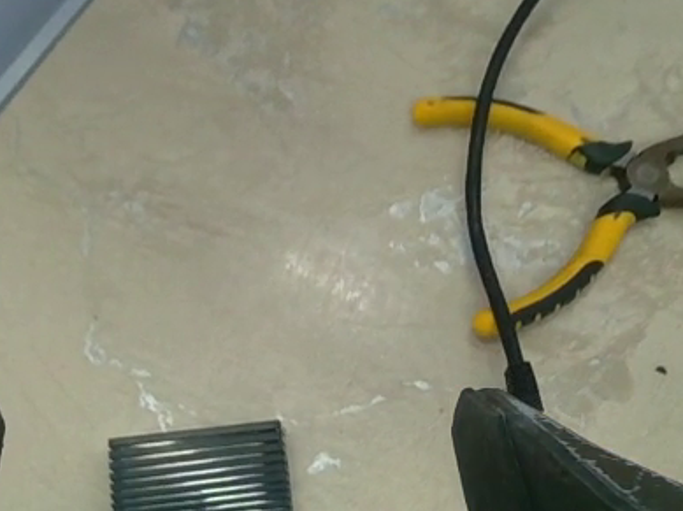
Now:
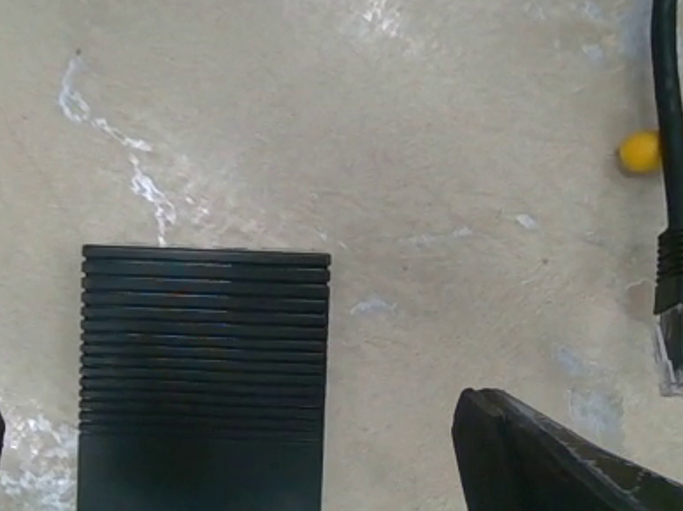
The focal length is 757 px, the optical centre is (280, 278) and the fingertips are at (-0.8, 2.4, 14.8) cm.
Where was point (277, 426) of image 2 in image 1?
out of view
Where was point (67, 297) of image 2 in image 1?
[99, 489]
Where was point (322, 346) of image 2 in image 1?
[287, 491]
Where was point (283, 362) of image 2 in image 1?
[259, 500]
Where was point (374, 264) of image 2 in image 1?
[318, 432]
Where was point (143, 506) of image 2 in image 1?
out of view
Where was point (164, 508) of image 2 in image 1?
out of view
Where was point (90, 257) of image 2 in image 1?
[114, 446]
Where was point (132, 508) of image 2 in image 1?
out of view
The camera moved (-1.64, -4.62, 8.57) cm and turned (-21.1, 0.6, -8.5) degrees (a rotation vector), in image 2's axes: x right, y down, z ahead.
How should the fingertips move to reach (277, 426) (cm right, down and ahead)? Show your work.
Match in image 1: out of view, so can't triangulate
Depth ≈ 19.8 cm
Right of the camera = (x - centre x) × depth / focal length = (277 - 280) × 19.8 / 757 = -0.1 cm
Down from the camera = (y - centre y) × depth / focal length = (426 - 278) × 19.8 / 757 = 3.9 cm
Offset = (right, down, depth) - fingertips = (-0.1, 3.9, 19.8) - (-0.8, 2.4, 14.8) = (0.7, 1.5, 5.0) cm
Between the fingers? no
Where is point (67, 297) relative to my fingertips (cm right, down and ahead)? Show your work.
Match in image 1: (99, 489)
Lens distortion: small
Corrected for the turn = (99, 489) rotated by (21.1, -0.6, 8.5) degrees = (87, 177)
Parallax in y = 177 - 297 = -120 px
Pixels from centre = 177 - 278 = -101 px
Depth = (focal length × move down - pixels from centre × move ahead) / parallax = (757 × (-4.62) - (-101) × 8.57) / (-120) = (-3497.34 - (-865.57)) / (-120) = -2631.77 / (-120) = 21.9 cm
Right of the camera = (x - centre x) × depth / focal length = (67 - 280) × 21.9 / 757 = -6.2 cm
Down from the camera = (y - centre y) × depth / focal length = (297 - 278) × 21.9 / 757 = 0.5 cm
Offset = (right, down, depth) - fingertips = (-6.2, 0.5, 21.9) - (-0.8, 2.4, 14.8) = (-5.4, -1.9, 7.1) cm
Between the fingers? no
